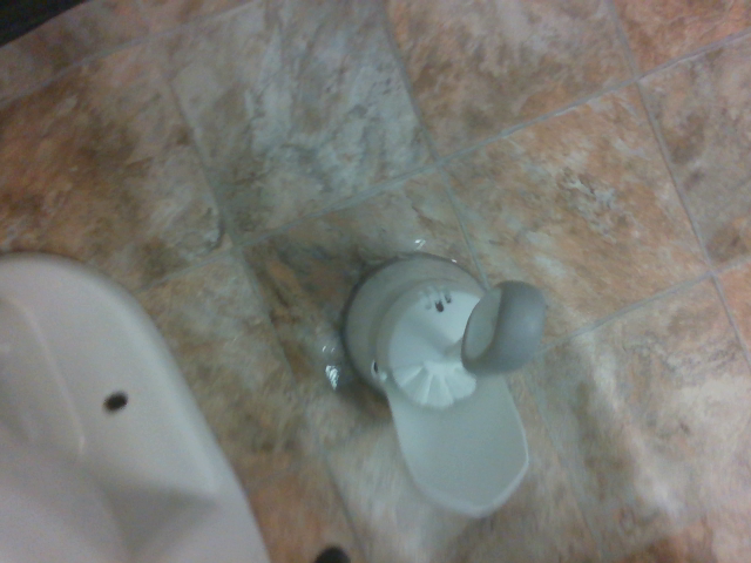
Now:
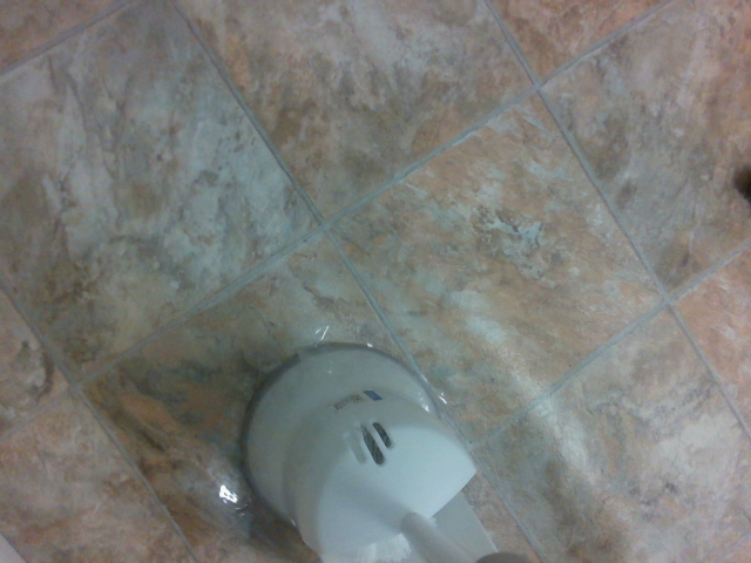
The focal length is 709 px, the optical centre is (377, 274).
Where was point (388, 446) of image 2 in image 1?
[448, 302]
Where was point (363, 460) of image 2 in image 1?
[429, 307]
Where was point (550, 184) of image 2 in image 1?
[630, 160]
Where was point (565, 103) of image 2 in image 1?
[656, 96]
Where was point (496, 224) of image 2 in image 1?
[577, 185]
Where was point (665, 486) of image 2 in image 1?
[680, 426]
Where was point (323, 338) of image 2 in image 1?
[419, 248]
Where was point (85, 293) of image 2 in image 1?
[256, 181]
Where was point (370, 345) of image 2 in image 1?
[454, 261]
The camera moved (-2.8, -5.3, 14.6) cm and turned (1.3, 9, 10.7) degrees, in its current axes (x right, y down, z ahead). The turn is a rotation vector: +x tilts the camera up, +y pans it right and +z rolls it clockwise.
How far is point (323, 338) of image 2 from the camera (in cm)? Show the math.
Same point in image 1: (419, 248)
Lens distortion: small
Without the rotation = (419, 248) rotated by (-1.3, -9, -10.7) degrees = (304, 267)
Shift in y = 267 - 338 = -71 px
Pixels from centre = 267 - 274 = -7 px
Depth = (focal length · move down - pixels from centre · move ahead) / shift = (709 · (-5.3) - (-7) · 14.6) / (-71) = (-3757.7 - (-102.2)) / (-71) = -3655.5 / (-71) = 51.5 cm
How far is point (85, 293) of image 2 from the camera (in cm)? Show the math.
Same point in image 1: (256, 181)
Lens distortion: small
Without the rotation = (256, 181) rotated by (-1.3, -9, -10.7) degrees = (124, 229)
Shift in y = 229 - 293 = -64 px
Pixels from centre = 229 - 274 = -45 px
Depth = (focal length · move down - pixels from centre · move ahead) / shift = (709 · (-5.3) - (-45) · 14.6) / (-64) = (-3757.7 - (-657)) / (-64) = -3100.7 / (-64) = 48.4 cm
